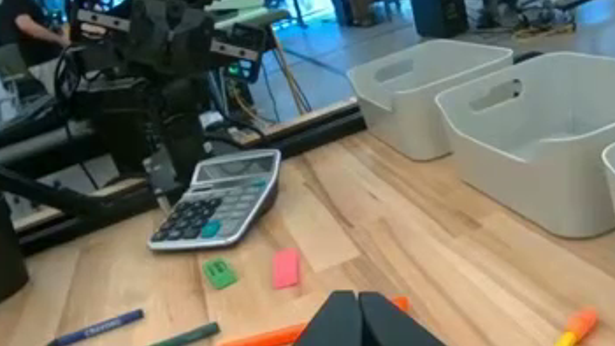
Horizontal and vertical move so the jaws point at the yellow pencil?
0.147 m to the right, then 0.113 m down
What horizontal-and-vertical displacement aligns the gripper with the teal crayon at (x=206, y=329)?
0.091 m to the left, then 0.179 m down
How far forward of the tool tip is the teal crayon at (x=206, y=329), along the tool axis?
around 0.283 m
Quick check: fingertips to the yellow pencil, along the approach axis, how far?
around 0.188 m
